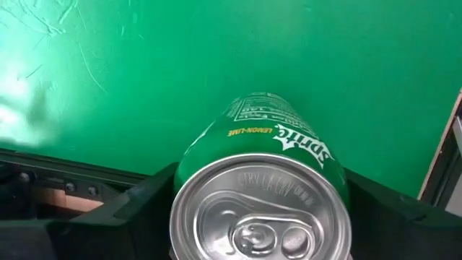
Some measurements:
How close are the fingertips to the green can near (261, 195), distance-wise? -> 4.0 centimetres
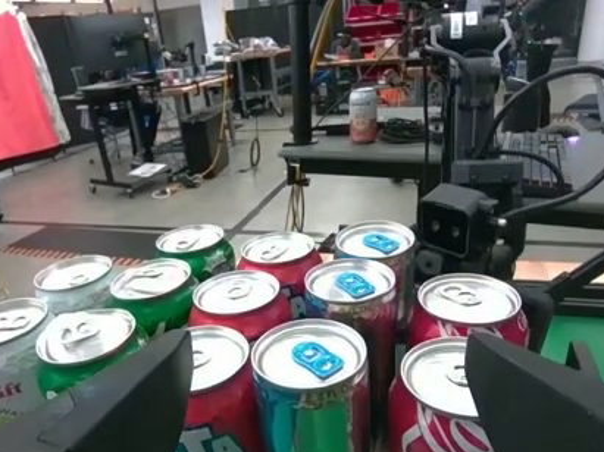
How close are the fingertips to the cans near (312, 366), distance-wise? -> 9.7 centimetres
